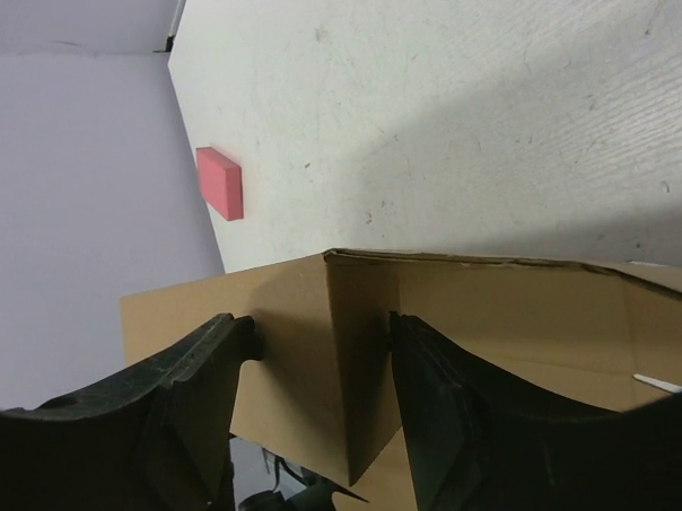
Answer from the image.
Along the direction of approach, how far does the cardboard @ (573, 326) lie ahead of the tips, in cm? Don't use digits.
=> Four centimetres
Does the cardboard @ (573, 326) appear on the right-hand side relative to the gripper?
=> Yes
